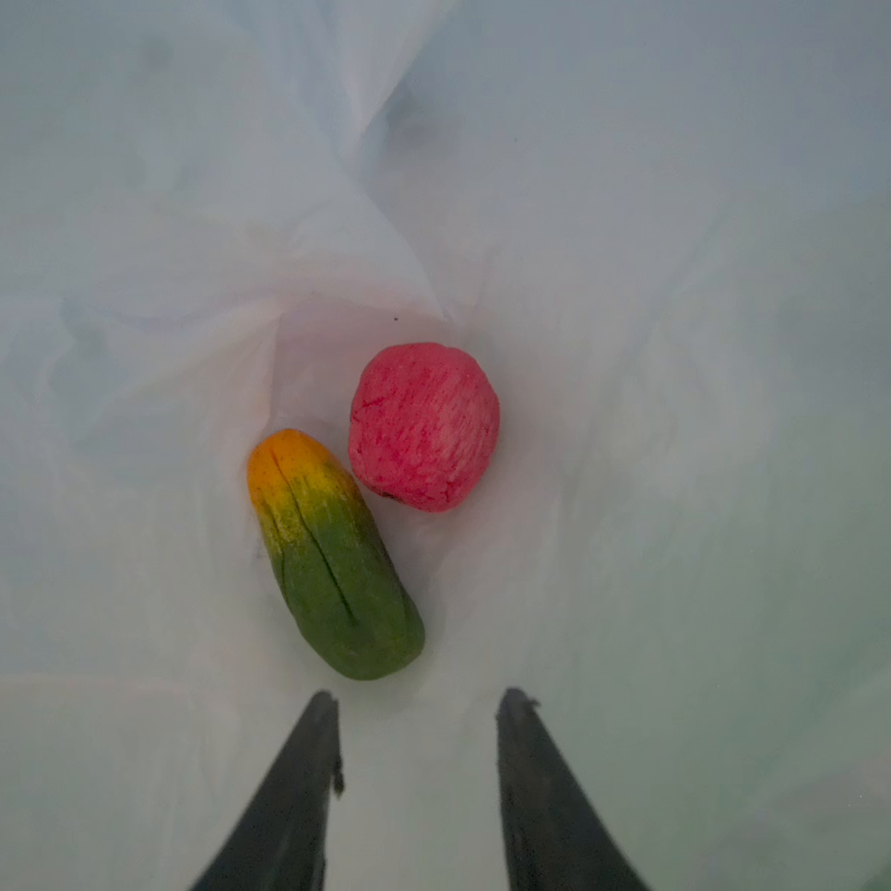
left/right shift for the green-orange fruit seen at <347, 601> (mm; count left as positive)	26
side shift to align with the pink fruit seen at <427, 403> (mm; use signs: + is left)	-8
